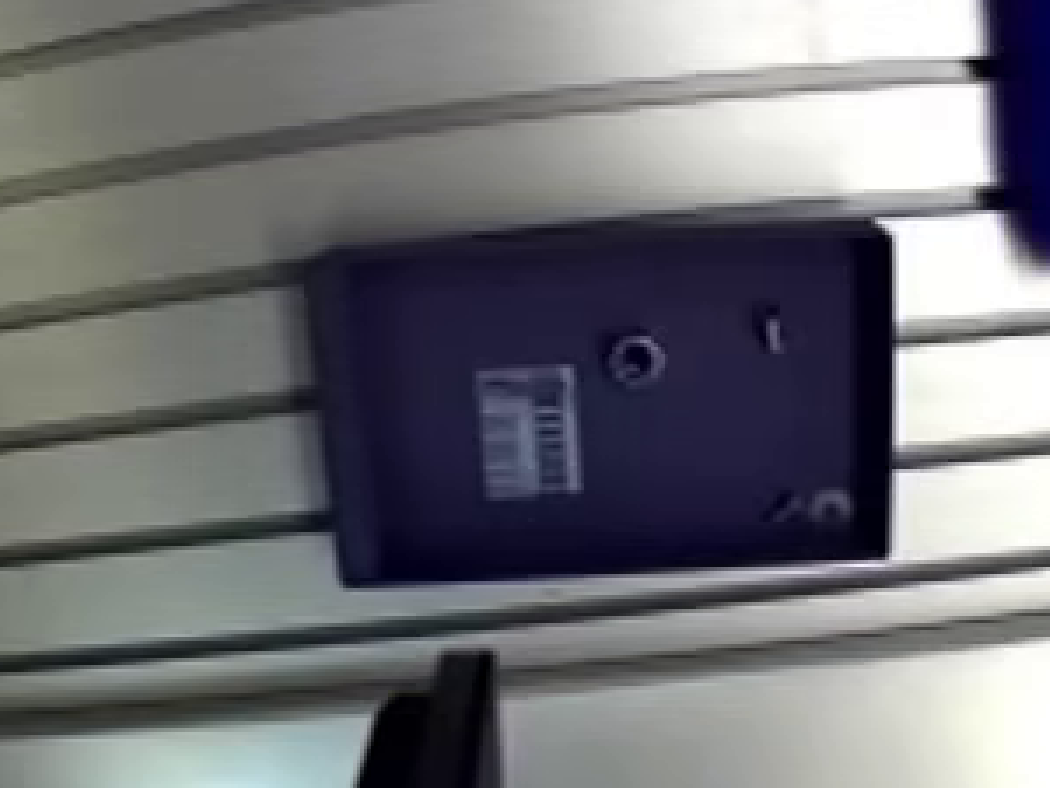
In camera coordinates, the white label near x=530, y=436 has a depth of 510 millimeters.
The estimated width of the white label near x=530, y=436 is 37 millimeters.
